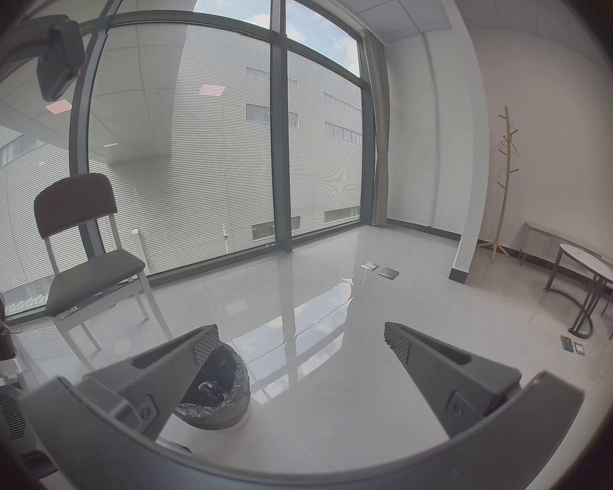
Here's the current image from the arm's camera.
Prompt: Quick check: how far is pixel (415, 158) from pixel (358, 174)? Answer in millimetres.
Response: Around 846mm

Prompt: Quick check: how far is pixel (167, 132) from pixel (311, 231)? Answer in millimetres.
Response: Around 1622mm

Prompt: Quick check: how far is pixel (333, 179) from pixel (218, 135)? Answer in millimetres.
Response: Around 1350mm

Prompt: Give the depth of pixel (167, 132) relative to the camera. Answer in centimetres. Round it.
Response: Around 85cm

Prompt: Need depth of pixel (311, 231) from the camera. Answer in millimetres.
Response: Around 1974mm

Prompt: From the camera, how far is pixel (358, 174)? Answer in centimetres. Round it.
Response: Around 233cm

